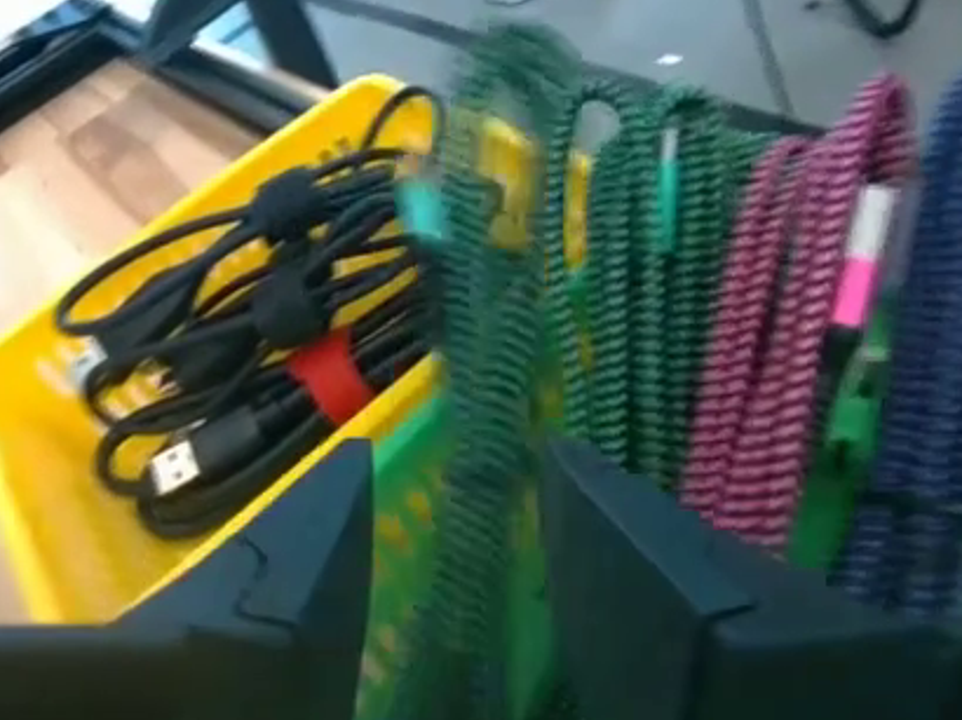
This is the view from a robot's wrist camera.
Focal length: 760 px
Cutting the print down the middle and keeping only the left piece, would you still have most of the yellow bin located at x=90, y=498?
Yes.
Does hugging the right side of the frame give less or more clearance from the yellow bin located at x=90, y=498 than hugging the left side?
More.
